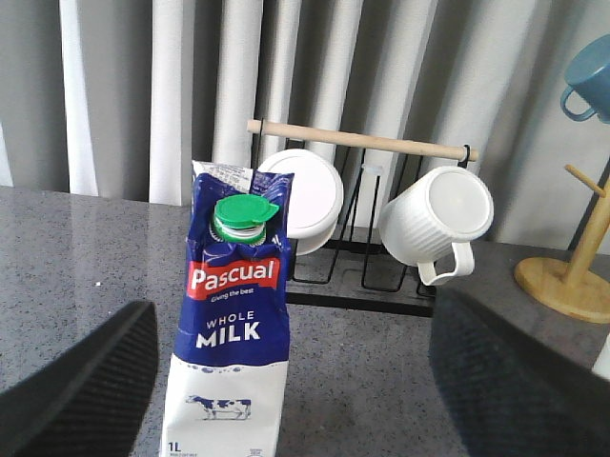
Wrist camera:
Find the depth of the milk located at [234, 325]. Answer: About 0.258 meters.
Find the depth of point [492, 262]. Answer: About 0.646 meters.
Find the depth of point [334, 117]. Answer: About 0.616 meters.
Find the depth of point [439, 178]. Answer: About 0.444 meters.
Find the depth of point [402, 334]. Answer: About 0.481 meters.
